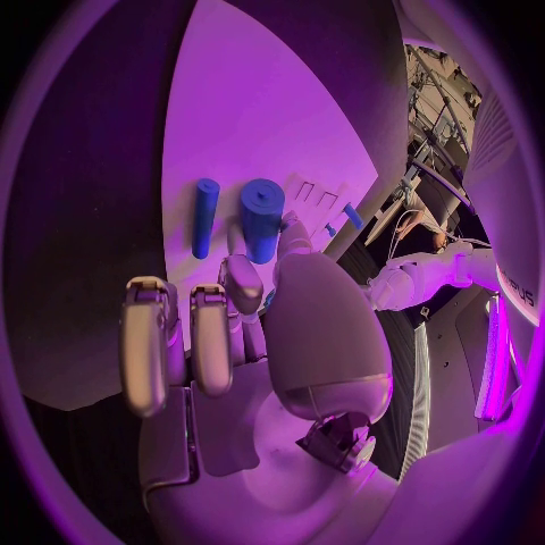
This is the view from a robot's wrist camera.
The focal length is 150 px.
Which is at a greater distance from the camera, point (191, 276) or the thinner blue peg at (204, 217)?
Point (191, 276).
